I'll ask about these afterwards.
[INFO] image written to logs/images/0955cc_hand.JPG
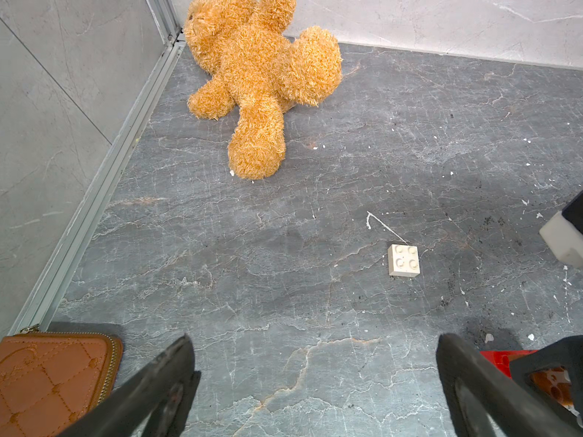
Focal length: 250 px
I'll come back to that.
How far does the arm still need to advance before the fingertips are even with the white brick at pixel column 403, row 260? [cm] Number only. 17.8
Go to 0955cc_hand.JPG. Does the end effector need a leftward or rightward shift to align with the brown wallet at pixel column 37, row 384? left
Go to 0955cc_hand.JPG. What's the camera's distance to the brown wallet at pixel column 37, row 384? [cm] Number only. 21.4
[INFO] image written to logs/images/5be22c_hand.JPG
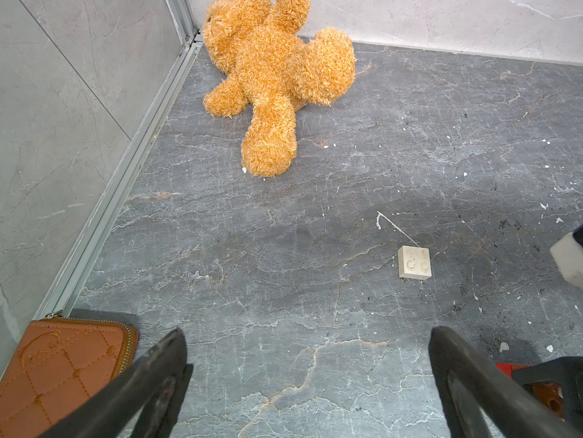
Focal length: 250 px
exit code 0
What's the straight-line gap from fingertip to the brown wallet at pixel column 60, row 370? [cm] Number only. 27.6
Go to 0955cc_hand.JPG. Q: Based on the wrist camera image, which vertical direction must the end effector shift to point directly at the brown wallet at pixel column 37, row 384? down
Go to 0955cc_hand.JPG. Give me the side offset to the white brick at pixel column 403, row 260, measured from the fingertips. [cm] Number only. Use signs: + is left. -10.1
